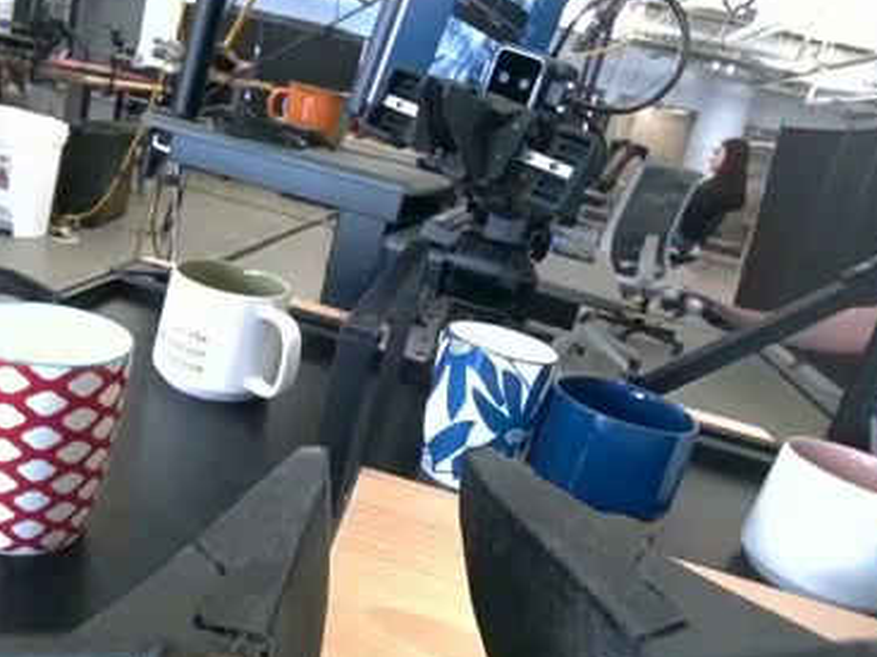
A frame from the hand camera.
Which way, right or left in the camera view, would the pink-patterned mug seen at column 37, row 381 need to slide to close the horizontal gap with the patterned mug seen at column 493, row 371?
1. left
2. right
2
If a laser pointer held at the patterned mug seen at column 493, row 371 put its dot on the pink-patterned mug seen at column 37, row 381, in which direction across the image was it shining, right or left?
1. left
2. right
1
To bring the camera into contact with one of the patterned mug seen at column 493, row 371 or the pink-patterned mug seen at column 37, row 381, which needs more travel?
1. the patterned mug
2. the pink-patterned mug
1
